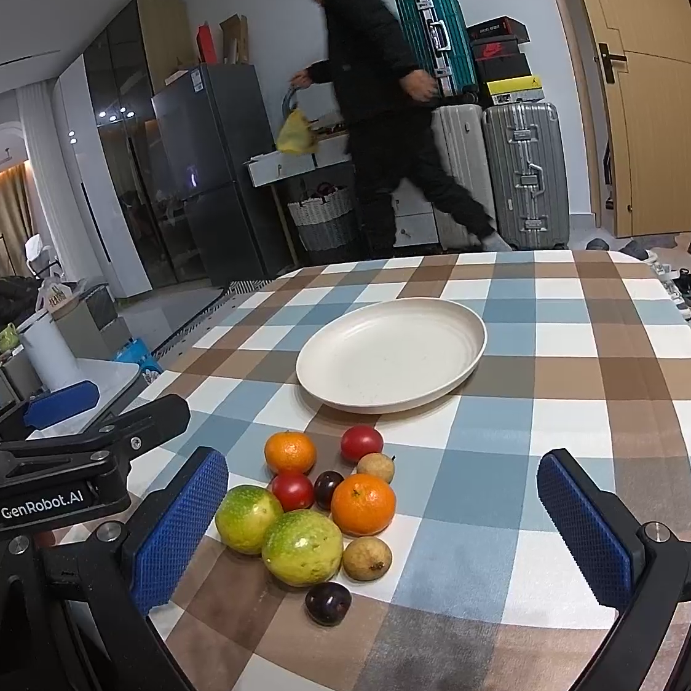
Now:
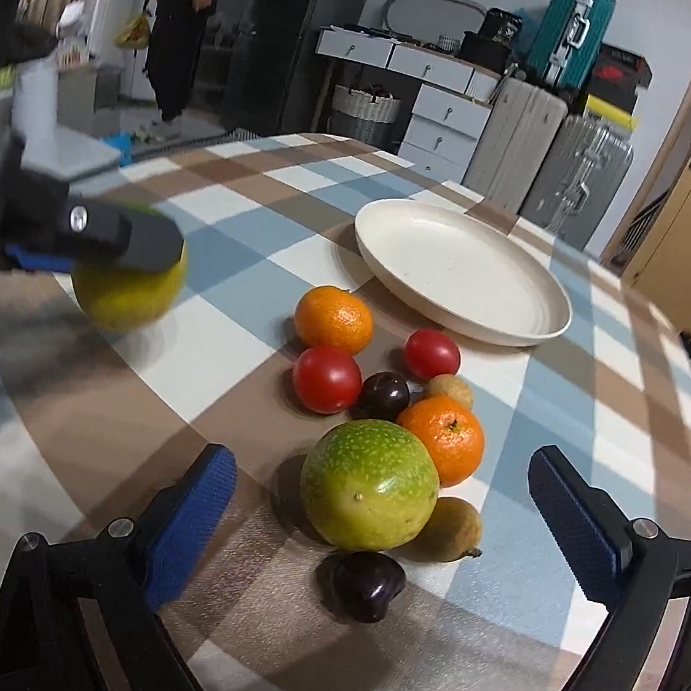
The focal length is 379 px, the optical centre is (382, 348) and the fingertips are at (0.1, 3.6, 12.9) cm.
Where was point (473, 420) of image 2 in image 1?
[376, 483]
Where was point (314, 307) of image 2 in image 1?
[271, 451]
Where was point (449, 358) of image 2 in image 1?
[370, 442]
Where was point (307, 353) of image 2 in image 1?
[275, 480]
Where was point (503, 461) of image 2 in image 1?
[434, 495]
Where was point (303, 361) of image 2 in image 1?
[274, 487]
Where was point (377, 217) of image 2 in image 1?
[314, 352]
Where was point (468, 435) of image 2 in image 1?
[372, 494]
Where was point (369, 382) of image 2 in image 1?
[316, 482]
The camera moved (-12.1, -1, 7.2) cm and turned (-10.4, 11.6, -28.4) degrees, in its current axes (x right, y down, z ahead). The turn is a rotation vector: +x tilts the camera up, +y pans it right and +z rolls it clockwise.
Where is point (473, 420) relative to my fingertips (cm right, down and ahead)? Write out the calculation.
In image 1: (376, 483)
Lens distortion: small
Corrected for the turn = (376, 483) rotated by (10.4, -11.6, 28.4) degrees = (255, 378)
Parallax in x = 255 - 473 = -218 px
Pixels from centre = 255 - 382 = -127 px
Depth = (focal length × move right - pixels from centre × move ahead) / parallax = (379 × (-12.1) - (-127) × 7.2) / (-218) = (-4585.9 - (-914.4)) / (-218) = -3671.5 / (-218) = 16.8 cm
Right of the camera ≈ 4.2 cm
Down from the camera ≈ 3.4 cm
Offset = (right, down, depth) - fingertips = (4.2, 3.4, 16.8) - (0.1, 3.6, 12.9) = (4.1, -0.2, 3.9) cm
Would the fingertips close on that exact spot? no
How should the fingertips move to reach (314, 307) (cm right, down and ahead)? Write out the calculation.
In image 1: (271, 451)
Lens distortion: too large to triangulate
Estimated depth ≈ 18.5 cm
Right of the camera = (x - centre x) × depth / focal length = (314 - 382) × 18.5 / 379 = -3.3 cm
Down from the camera = (y - centre y) × depth / focal length = (307 - 348) × 18.5 / 379 = -2.0 cm
Offset = (right, down, depth) - fingertips = (-3.3, -2.0, 18.5) - (0.1, 3.6, 12.9) = (-3.4, -5.6, 5.6) cm
Would the fingertips close on that exact spot? no
